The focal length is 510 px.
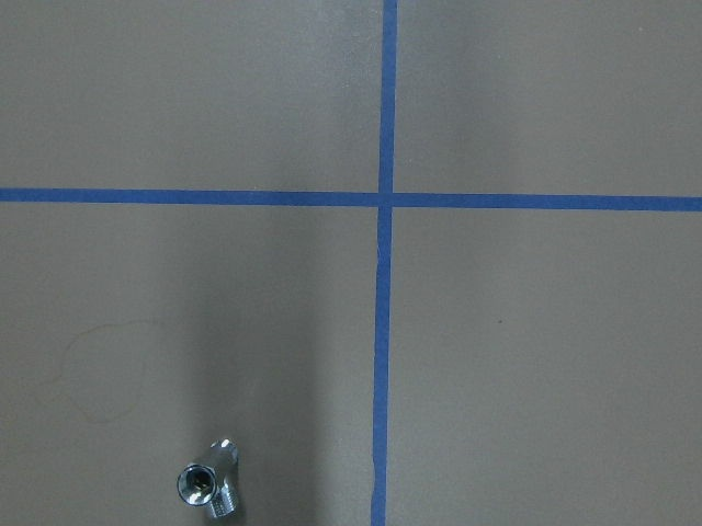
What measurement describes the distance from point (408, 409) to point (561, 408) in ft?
0.34

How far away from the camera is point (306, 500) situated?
35.5 centimetres

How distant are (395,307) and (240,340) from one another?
112 millimetres

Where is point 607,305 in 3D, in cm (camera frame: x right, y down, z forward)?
(17.7, 3.1, 35.1)

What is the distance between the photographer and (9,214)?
0.37 metres

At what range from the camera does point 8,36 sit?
37.1cm

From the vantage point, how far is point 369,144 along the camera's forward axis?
0.36 m

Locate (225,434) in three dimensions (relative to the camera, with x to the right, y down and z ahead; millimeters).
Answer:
(-89, 123, 358)

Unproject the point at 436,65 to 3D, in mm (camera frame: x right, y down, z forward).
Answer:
(60, -139, 358)

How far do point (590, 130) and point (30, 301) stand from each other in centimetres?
41.8

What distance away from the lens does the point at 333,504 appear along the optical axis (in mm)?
354

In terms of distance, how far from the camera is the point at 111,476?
0.36 meters

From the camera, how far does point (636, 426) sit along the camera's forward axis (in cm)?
34.8

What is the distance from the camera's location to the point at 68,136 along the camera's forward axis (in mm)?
367

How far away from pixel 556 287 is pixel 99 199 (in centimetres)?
33.1

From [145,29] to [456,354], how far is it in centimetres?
32.4

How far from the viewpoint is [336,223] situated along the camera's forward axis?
0.36 metres

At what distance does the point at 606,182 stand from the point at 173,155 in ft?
1.00
